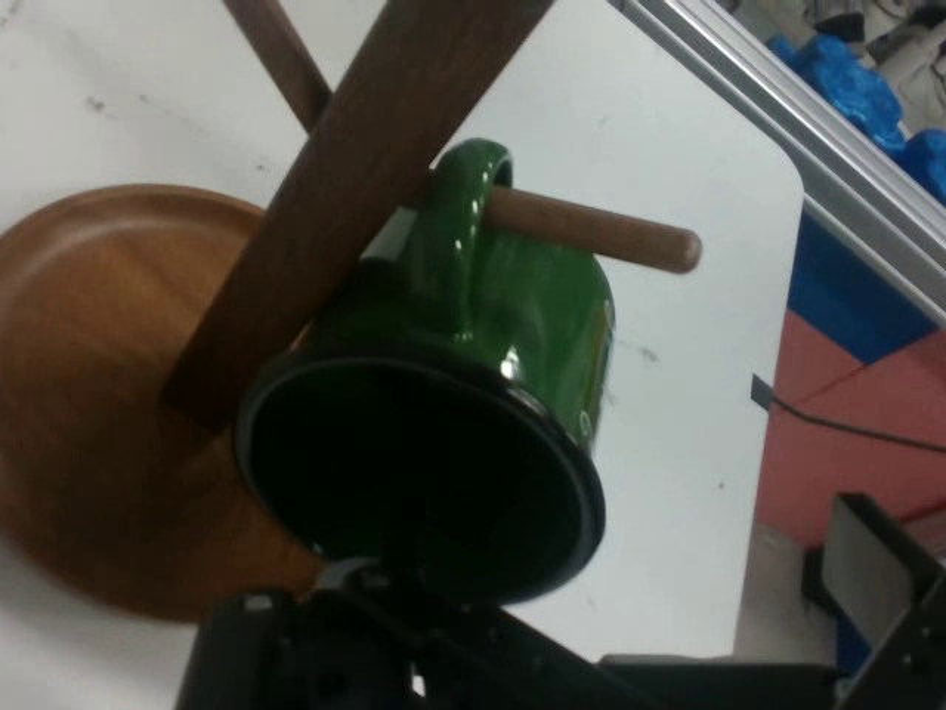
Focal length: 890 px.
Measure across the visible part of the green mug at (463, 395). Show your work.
Physical span ≈ 7.9 cm
Edges: (339, 291), (604, 514)
Apparent span = √((604 - 339)² + (514 - 291)²) = 346 px
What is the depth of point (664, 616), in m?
0.358
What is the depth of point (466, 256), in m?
0.184
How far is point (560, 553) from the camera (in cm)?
21.5
